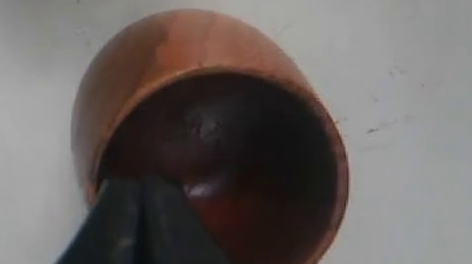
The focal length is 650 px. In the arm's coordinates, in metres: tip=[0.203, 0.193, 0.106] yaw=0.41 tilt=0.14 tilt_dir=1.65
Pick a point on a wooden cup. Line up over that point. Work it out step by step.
Wooden cup: pixel (190, 98)
Spot straight below the gripper: (124, 68)
Gap right in the image ≈ 0.023 m
Gap up in the image ≈ -0.008 m
Image right, in the arm's axes = (cos(yaw), sin(yaw)) = (cos(0.41), sin(0.41)) = (0.917, 0.399)
Image up, in the arm's axes = (-sin(yaw), cos(yaw)) = (-0.399, 0.917)
Move = gap right * image right + gap up * image up = 0.023 * (0.917, 0.399) + (-0.008) * (-0.399, 0.917) = (0.024, 0.002) m
Target = tip + move = (0.203, 0.193) + (0.024, 0.002) = (0.227, 0.195) m
Distance to move = sqrt(0.024^2 + 0.002^2) = 0.024 m
Already lined up (within 0.02 m)? 0.024 >= 0.02, so no
